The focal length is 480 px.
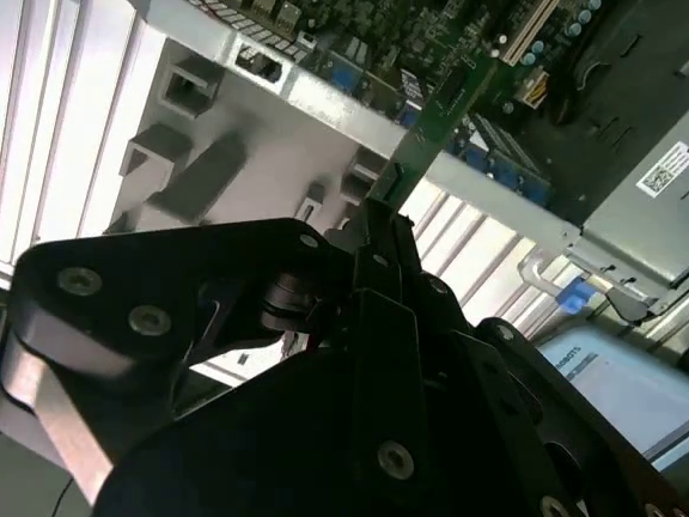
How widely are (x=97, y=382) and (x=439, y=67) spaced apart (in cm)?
32.8

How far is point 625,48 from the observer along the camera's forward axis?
0.904ft

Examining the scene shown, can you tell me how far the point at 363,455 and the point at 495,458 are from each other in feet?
0.080

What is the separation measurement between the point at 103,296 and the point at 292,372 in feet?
0.106

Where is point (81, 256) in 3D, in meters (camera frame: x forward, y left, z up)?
(0.078, 0.043, 0.000)

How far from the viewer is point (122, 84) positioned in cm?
38.2

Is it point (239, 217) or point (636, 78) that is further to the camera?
point (239, 217)

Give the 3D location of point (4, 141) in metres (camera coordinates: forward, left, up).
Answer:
(0.416, 0.300, 0.103)

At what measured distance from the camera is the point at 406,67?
0.340 meters

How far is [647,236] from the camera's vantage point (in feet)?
0.772

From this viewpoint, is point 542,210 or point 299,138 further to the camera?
point 299,138

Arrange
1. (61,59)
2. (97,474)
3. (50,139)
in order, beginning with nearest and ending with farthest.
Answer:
1. (97,474)
2. (61,59)
3. (50,139)

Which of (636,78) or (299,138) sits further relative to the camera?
(299,138)

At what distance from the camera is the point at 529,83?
0.321m

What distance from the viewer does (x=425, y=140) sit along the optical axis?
6.44 inches

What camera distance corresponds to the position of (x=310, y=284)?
11.5cm

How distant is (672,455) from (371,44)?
0.557 m

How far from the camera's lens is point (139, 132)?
1.303ft

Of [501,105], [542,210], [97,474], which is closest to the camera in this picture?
[97,474]

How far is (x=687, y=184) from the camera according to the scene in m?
0.221

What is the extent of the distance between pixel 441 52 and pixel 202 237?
0.959 ft

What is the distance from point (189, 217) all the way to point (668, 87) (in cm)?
26.3

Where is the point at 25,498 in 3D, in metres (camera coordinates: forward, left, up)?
(1.506, 1.012, -0.762)
